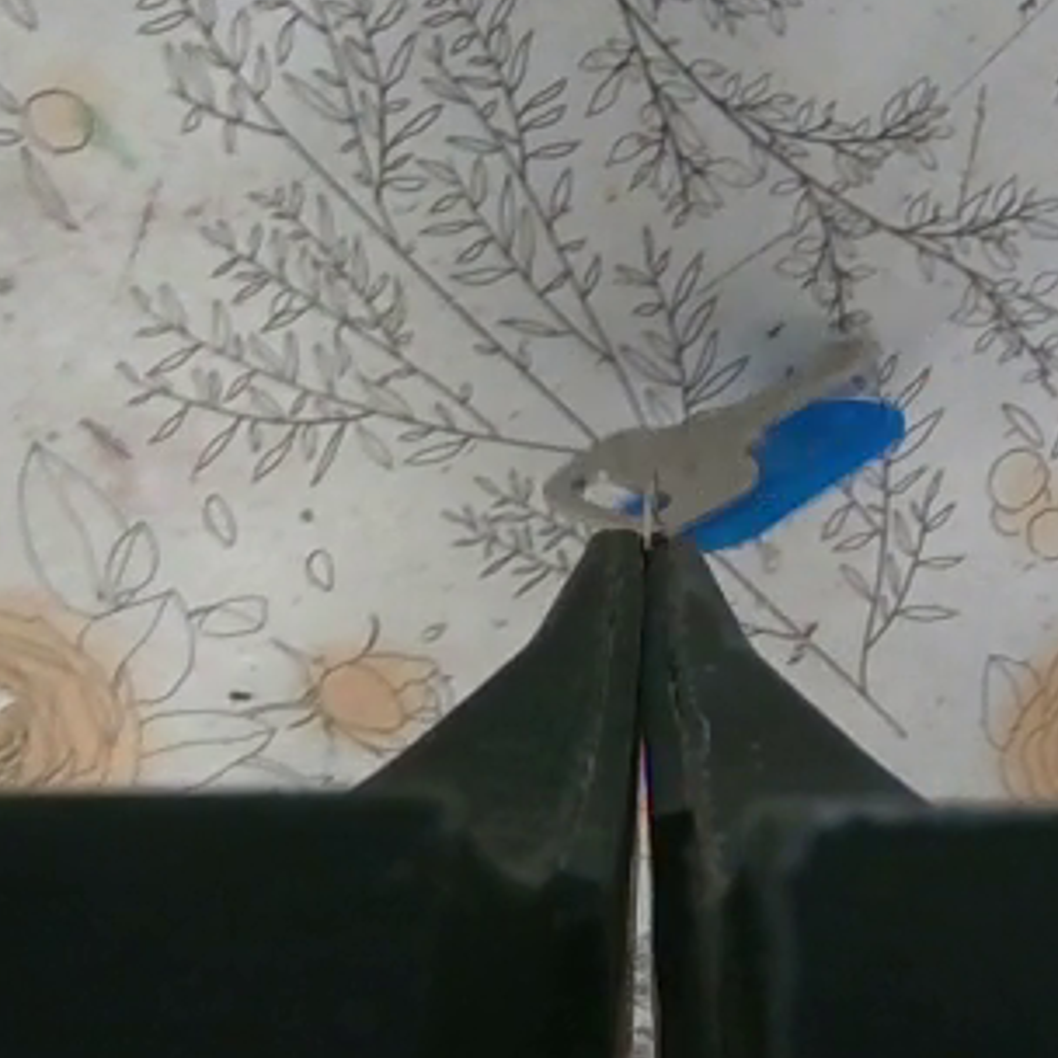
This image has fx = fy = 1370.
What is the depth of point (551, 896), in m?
0.045
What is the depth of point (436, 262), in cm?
18.2
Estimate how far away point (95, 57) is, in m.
0.171
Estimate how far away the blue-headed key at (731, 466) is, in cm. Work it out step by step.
Real span ≈ 4.5 cm
Edge pixels: (590, 525), (889, 401)
Apparent span = √((889 - 590)² + (525 - 401)²) = 324 px
Depth = focal length × real span / apparent span = 1370 × 4.5 / 324 = 19.0 cm
